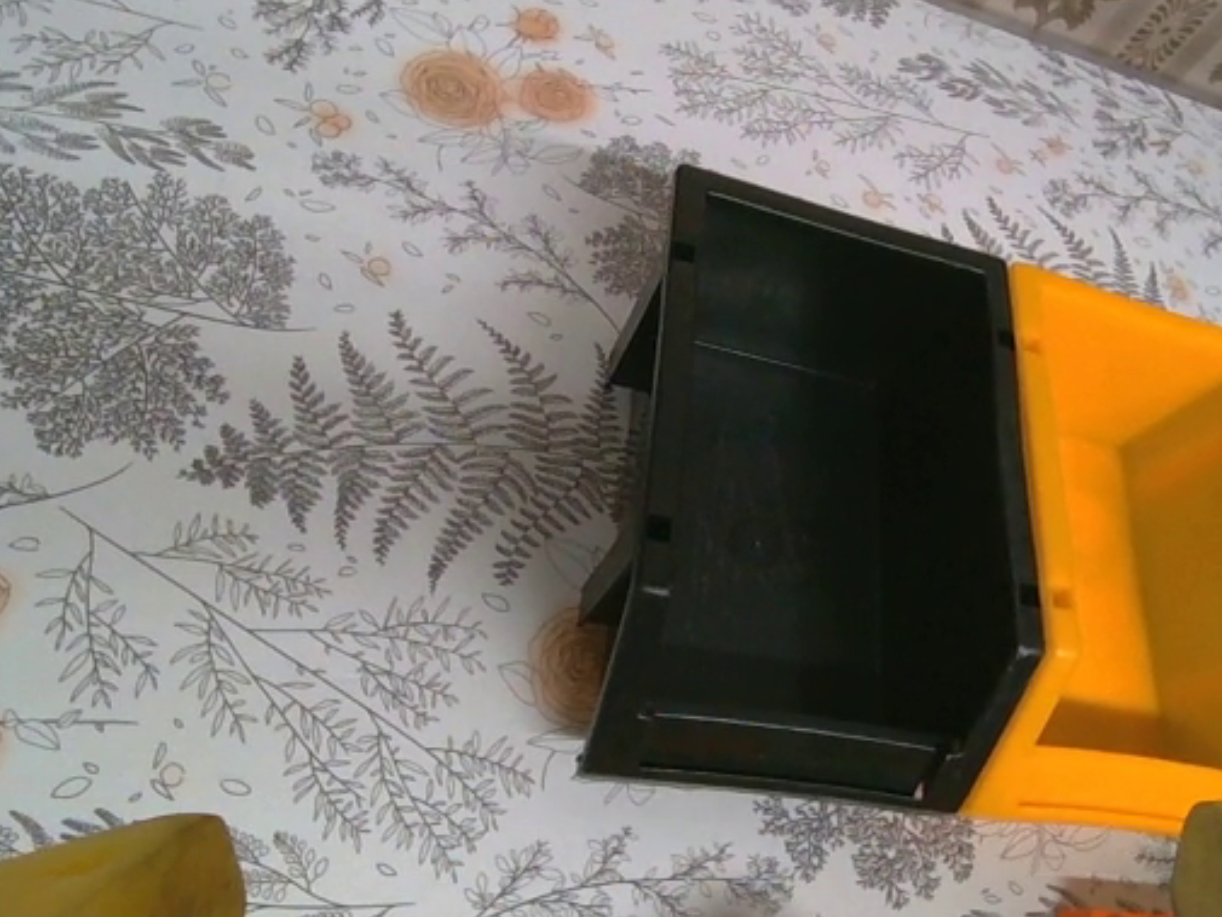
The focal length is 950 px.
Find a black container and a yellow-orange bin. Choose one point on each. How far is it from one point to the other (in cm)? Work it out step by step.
Black container: at (816, 577), depth ≈ 34.0 cm
Yellow-orange bin: at (1199, 676), depth ≈ 35.0 cm
Gap across the image ≈ 15.0 cm
Depth gap = 35.0 − 34.0 = 1.0 cm
Distance = √(gap across the image² + depth gap²) = √(15.0² + 1.0²) = 15.0 cm
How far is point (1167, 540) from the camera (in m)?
0.378
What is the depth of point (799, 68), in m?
0.447
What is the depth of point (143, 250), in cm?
30.9
